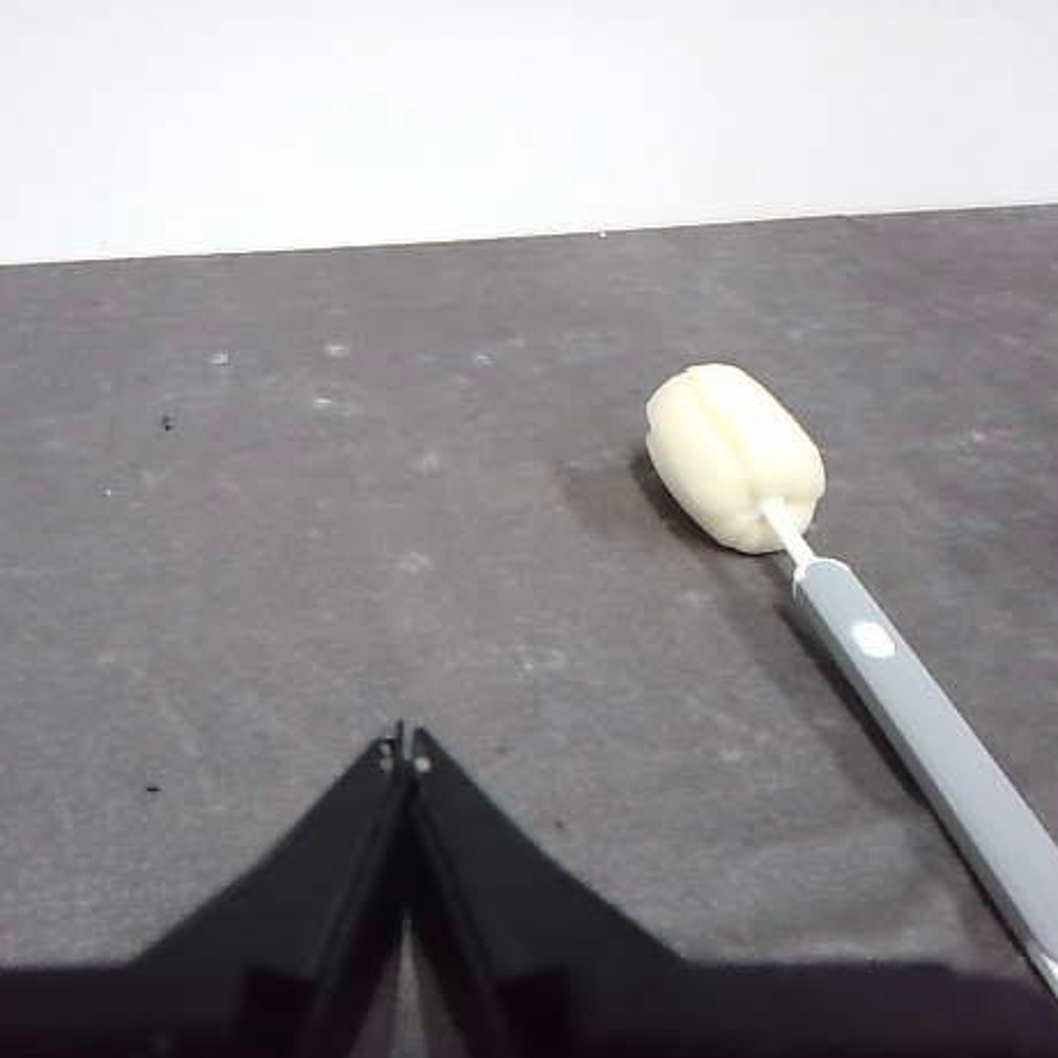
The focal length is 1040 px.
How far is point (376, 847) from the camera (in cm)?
10.3
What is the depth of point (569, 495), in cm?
44.2
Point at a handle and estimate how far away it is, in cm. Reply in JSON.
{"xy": [1022, 868], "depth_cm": 25.5}
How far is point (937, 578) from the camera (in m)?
0.387
